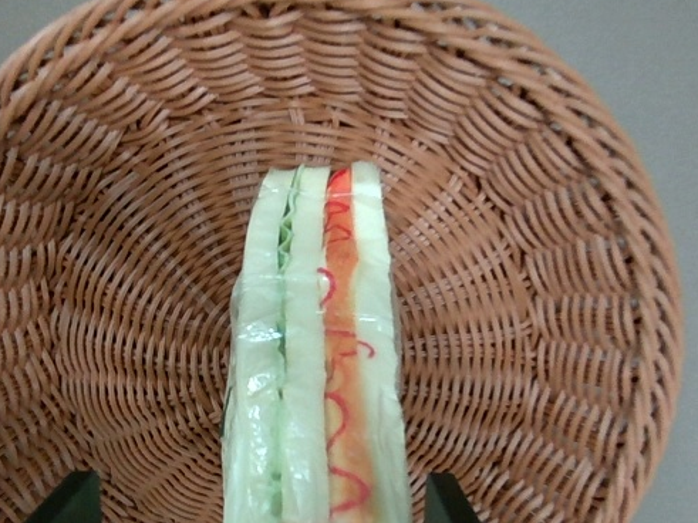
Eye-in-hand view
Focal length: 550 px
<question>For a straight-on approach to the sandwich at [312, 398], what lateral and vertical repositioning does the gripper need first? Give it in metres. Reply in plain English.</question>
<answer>In its own frame, the gripper should go toward the sandwich at [312, 398] by 0.013 m to the right and 0.028 m up.</answer>
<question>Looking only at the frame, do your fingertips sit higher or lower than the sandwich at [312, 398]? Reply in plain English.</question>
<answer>The fingertips are lower in the frame.</answer>
